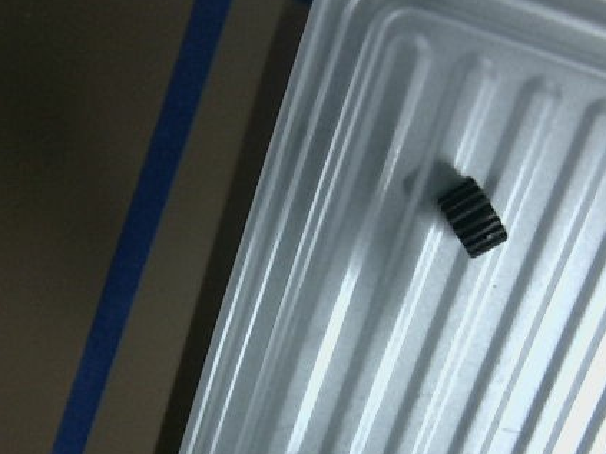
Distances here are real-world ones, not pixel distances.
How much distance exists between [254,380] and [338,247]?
0.05m

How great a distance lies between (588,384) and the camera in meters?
0.21

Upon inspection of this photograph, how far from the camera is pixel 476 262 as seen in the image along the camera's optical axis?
0.669 ft

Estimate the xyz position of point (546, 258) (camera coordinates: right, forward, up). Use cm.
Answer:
(7.5, 20.2, -1.0)

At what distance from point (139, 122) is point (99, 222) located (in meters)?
0.03

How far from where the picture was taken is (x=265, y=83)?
200 mm

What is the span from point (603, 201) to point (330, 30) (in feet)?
0.32

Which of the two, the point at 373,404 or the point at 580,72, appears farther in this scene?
the point at 373,404

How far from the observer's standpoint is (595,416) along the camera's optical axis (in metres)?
0.21

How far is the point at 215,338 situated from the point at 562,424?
4.60 inches

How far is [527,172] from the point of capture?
198mm

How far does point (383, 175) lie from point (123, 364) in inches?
4.06

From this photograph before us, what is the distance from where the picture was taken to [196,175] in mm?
206

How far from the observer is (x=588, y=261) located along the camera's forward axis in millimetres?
202

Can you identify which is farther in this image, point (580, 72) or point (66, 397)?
point (66, 397)

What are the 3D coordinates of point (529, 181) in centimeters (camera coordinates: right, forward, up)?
(6.8, 19.9, 1.4)

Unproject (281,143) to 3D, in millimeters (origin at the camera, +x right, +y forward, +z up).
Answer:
(-6, 200, 25)

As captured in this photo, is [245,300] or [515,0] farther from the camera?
[245,300]

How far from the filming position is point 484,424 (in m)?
0.21

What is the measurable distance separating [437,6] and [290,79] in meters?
0.05

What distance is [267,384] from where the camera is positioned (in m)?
0.21
